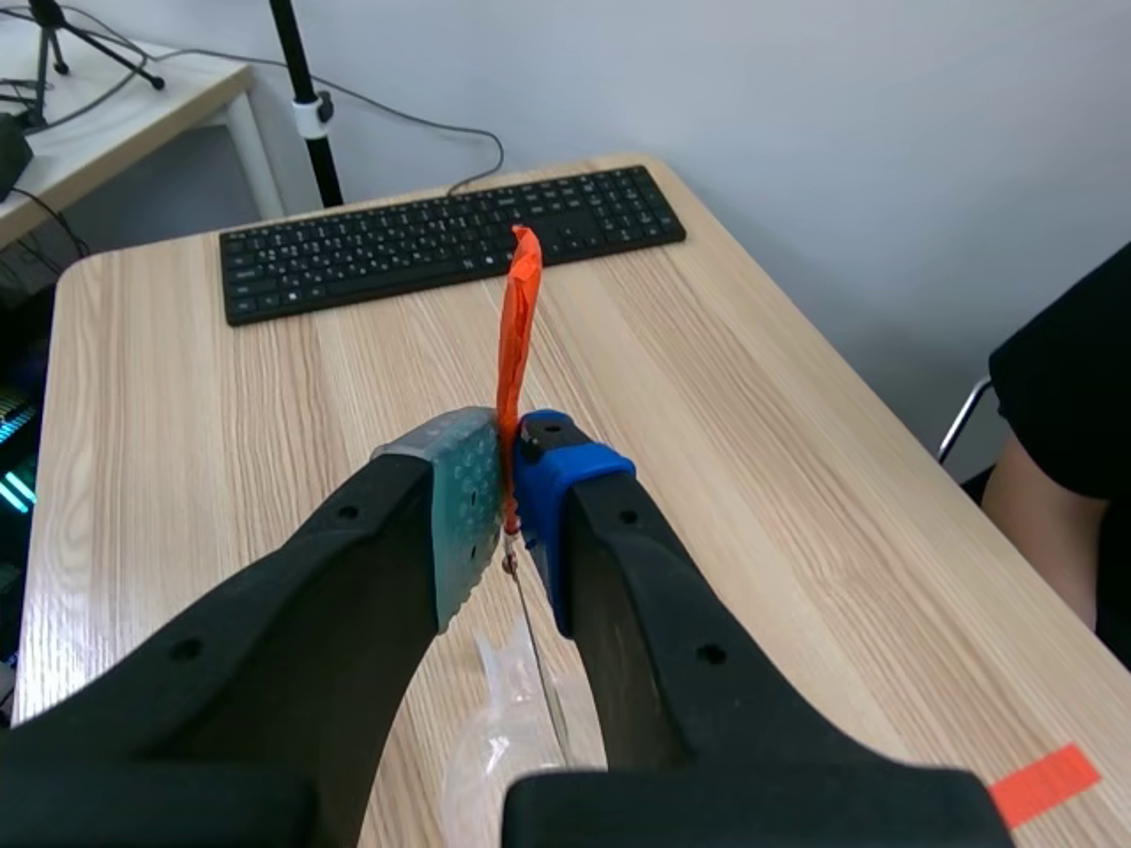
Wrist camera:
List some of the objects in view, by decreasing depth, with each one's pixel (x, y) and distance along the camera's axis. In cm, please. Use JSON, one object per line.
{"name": "white table", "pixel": [76, 158], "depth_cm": 72.2}
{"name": "black metal pole", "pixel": [320, 154], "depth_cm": 70.2}
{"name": "black keyboard", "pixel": [296, 267], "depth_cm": 60.6}
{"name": "clear plastic bag", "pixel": [511, 737], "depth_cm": 37.7}

